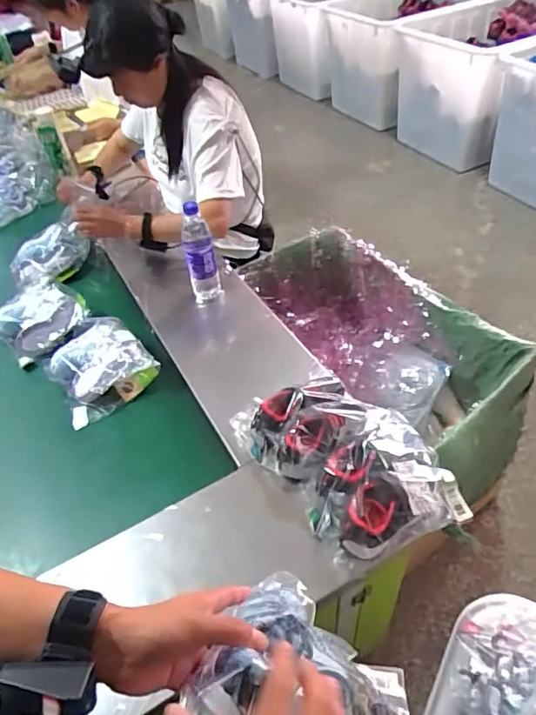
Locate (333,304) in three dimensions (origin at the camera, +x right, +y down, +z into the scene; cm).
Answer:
(20.1, -16.1, 151.8)

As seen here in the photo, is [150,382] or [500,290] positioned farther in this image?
[500,290]

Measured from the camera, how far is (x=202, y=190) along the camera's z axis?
1.205 metres

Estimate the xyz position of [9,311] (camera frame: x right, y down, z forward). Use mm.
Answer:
(-588, -104, 1128)

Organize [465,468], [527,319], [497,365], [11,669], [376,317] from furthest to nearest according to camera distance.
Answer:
[527,319]
[376,317]
[497,365]
[465,468]
[11,669]

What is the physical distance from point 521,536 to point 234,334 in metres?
1.022

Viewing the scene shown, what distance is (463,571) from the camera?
54.37 inches

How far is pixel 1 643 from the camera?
1.293 feet

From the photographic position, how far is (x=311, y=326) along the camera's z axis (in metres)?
1.526

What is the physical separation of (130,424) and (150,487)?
14.9cm

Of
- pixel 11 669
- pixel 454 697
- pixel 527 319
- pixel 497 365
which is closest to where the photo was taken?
pixel 11 669

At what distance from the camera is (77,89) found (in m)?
2.124

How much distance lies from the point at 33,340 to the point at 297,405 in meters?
0.643

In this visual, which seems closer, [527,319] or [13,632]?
[13,632]

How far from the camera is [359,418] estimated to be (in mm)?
795

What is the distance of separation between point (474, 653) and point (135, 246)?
1.154m

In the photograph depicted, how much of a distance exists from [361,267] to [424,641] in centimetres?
100.8

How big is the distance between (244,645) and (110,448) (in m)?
0.609

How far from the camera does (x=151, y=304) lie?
1261mm

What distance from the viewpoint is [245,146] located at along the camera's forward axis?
1.254 meters

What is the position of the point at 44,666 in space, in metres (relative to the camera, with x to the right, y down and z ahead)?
(-0.168, 0.233, 0.373)

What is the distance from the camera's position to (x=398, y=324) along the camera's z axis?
137.4cm

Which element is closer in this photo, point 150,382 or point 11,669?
point 11,669
